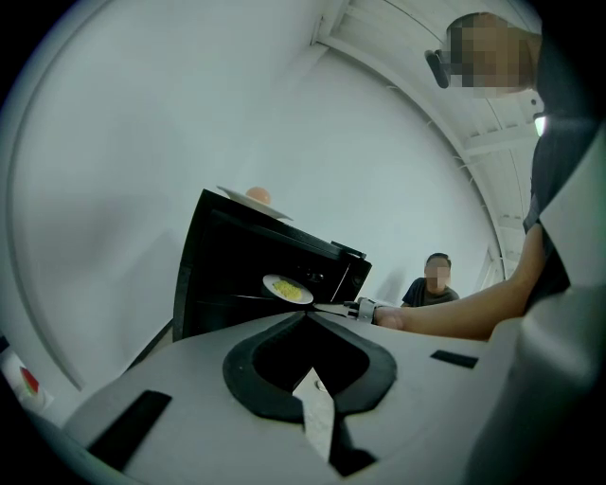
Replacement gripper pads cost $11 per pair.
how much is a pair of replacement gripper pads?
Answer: A pair costs $11.
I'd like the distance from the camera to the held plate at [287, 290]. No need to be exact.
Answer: 378 mm
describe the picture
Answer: A fisheye view over a gripper shows a black box-shaped appliance, a white plate of yellow food in front of it, a round orange-pink item on top, and two people with blurred faces.
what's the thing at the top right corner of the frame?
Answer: It's a person wearing glasses, with their face pixelated.
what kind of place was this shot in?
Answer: It's an indoor space with plain white walls and a pale ceiling with beams.
